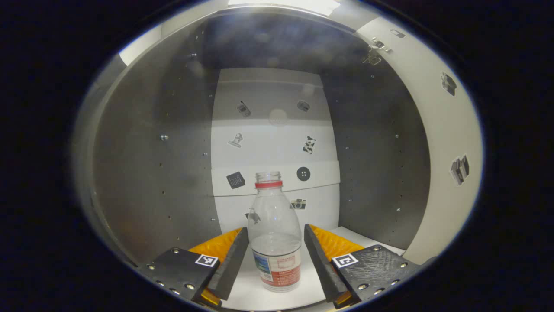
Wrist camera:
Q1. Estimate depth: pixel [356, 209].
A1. 30.5 centimeters.

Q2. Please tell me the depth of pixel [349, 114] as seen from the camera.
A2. 32.3 centimeters.

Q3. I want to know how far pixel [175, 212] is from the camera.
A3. 12.1 centimeters.

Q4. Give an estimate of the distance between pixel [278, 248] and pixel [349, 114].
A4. 37.4 centimeters.

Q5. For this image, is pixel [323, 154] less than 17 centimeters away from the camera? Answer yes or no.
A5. No.

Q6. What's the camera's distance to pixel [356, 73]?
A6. 25.0 centimeters.

